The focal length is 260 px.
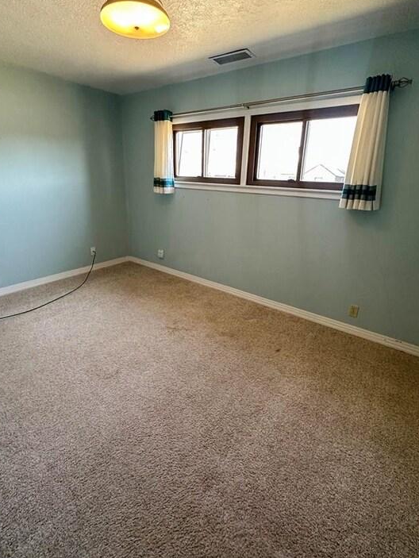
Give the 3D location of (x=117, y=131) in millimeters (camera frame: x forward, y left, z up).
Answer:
(3651, 1352, 2171)

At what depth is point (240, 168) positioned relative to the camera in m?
2.80

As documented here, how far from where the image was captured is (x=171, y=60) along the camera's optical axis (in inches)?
94.4

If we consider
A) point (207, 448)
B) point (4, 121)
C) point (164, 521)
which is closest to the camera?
point (164, 521)

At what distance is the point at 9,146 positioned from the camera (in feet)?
9.00

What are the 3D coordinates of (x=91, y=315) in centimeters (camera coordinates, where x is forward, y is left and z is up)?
(267, 119, -35)

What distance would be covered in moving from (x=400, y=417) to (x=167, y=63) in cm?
347

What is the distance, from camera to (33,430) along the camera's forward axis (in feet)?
4.95

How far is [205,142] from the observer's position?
3.03 metres

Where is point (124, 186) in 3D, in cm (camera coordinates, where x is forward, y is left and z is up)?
(396, 133, 146)

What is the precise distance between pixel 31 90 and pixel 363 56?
10.9 ft

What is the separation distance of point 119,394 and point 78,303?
1499 mm

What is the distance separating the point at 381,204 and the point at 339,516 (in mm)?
2035

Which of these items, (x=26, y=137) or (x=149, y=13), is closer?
(x=149, y=13)

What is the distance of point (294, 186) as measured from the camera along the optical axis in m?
2.52

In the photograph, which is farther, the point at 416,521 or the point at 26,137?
the point at 26,137

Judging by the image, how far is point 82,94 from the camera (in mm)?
3165

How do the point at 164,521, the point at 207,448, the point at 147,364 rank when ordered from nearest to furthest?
the point at 164,521 < the point at 207,448 < the point at 147,364

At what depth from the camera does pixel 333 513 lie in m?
1.22

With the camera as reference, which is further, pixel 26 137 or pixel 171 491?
pixel 26 137

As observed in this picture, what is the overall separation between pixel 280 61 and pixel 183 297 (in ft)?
8.44

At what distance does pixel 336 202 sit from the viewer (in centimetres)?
231

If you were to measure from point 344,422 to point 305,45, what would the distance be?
9.24 feet
